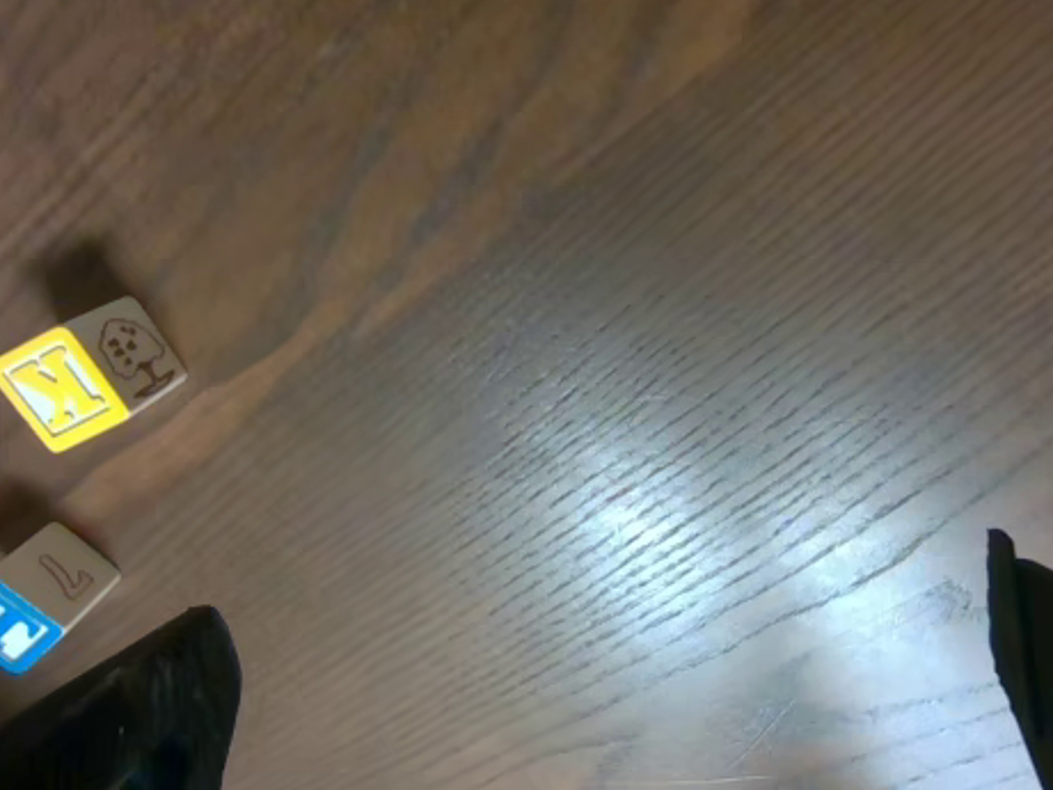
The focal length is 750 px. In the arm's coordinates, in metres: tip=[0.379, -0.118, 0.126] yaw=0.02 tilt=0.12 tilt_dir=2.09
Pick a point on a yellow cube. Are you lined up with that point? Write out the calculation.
Yellow cube: at (49, 376)
Going straight down, the gripper lands at: (615, 345)
Gap right in the picture ≈ -0.155 m
Gap up in the picture ≈ -0.004 m
Picture right, in the arm's axes = (cos(yaw), sin(yaw)) = (cos(0.02), sin(0.02)) = (1.000, 0.020)
Picture up, in the arm's axes = (-sin(yaw), cos(yaw)) = (-0.020, 1.000)
Move = gap right × picture right + gap up × picture up = -0.155 × (1.000, 0.020) + (-0.004) × (-0.020, 1.000) = (-0.155, -0.007) m
Goal = tip + move = (0.379, -0.118) + (-0.155, -0.007) = (0.224, -0.125) m
Length of the move = √((-0.155)² + (-0.007)²) = 0.155 m
Lined up (within 0.02 m)? 0.155 ≥ 0.02, so no
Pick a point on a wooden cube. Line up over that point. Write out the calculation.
Wooden cube: at (42, 587)
Going straight down, the gripper lands at: (615, 345)
Gap right in the picture ≈ -0.185 m
Gap up in the picture ≈ -0.081 m
Picture right, in the arm's axes = (cos(yaw), sin(yaw)) = (cos(0.02), sin(0.02)) = (1.000, 0.020)
Picture up, in the arm's axes = (-sin(yaw), cos(yaw)) = (-0.020, 1.000)
Move = gap right × picture right + gap up × picture up = -0.185 × (1.000, 0.020) + (-0.081) × (-0.020, 1.000) = (-0.183, -0.085) m
Goal = tip + move = (0.379, -0.118) + (-0.183, -0.085) = (0.196, -0.203) m
Length of the move = √((-0.183)² + (-0.085)²) = 0.202 m
Lined up already (within 0.02 m)? 0.202 ≥ 0.02, so no
